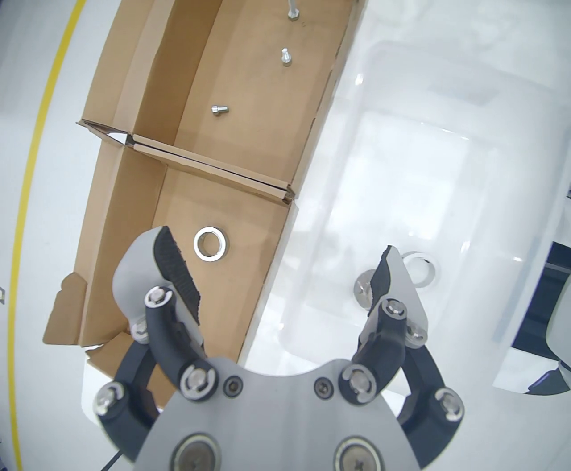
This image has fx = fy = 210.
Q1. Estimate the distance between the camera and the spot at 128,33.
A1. ~36.5 cm

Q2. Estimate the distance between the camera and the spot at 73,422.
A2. ~136.9 cm

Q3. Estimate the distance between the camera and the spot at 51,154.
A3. ~125.4 cm

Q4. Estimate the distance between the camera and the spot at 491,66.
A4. ~23.3 cm

